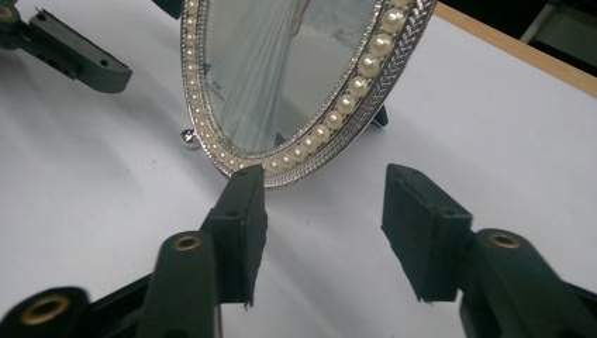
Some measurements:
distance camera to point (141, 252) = 147mm
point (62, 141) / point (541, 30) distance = 1744mm
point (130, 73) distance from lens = 156mm
